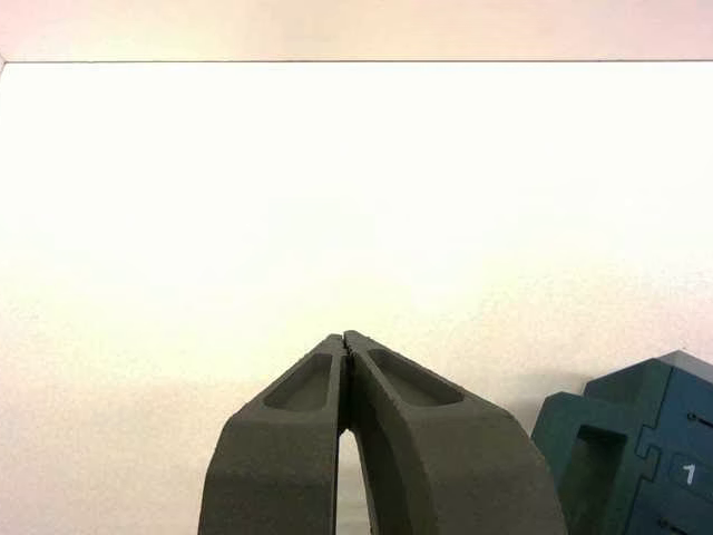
Does the spot at pixel x=154, y=292 lie beyond 700 millimeters of the camera? True or false?
false
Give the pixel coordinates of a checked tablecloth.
can't see any checked tablecloth
Would you say the spot at pixel x=407, y=132 sits under 230 millimeters away from the camera? True or false?
false
Where in the image can you see the table?
x=174, y=368
